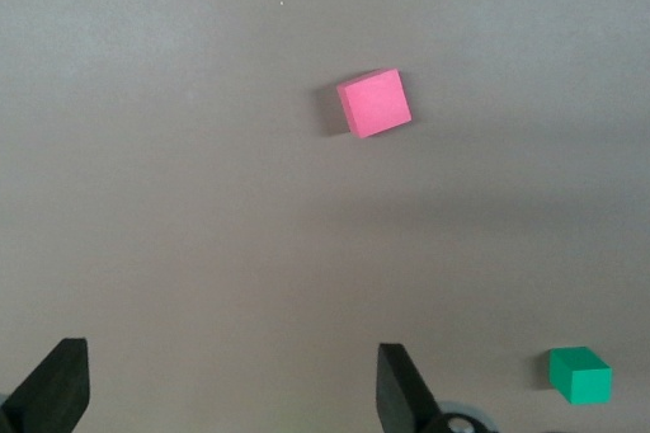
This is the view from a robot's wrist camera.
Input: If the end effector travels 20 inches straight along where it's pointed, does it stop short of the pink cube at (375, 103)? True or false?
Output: False.
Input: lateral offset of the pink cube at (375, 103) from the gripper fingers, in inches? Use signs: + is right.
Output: 5.1
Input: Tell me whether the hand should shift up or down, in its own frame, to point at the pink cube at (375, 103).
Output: up
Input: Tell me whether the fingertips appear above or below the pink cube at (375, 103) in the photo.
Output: Below.
